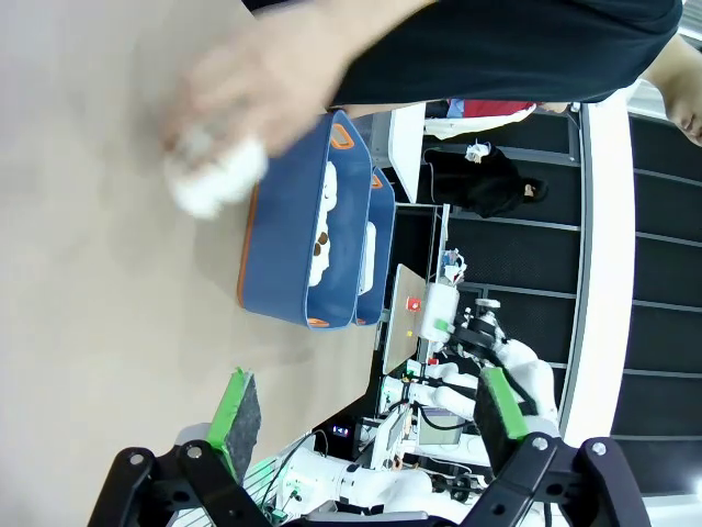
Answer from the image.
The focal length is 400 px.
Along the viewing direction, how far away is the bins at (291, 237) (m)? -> 0.45m.
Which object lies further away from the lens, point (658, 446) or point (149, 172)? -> Point (658, 446), by depth.
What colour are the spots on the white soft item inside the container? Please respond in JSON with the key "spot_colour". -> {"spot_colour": "brown"}
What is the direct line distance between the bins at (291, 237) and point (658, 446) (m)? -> I'd say 5.09m.
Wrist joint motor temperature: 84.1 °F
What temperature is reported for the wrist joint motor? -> The wrist joint motor temperature is reported as 84.1 °F.
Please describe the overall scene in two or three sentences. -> The view, which appears rotated sideways, shows a pale tabletop with containers on it and a person's hand holding a white object above it. Black gripper fingers with green and grey pads extend into the frame from the bottom edge. Other robotic equipment and people are visible in the background.
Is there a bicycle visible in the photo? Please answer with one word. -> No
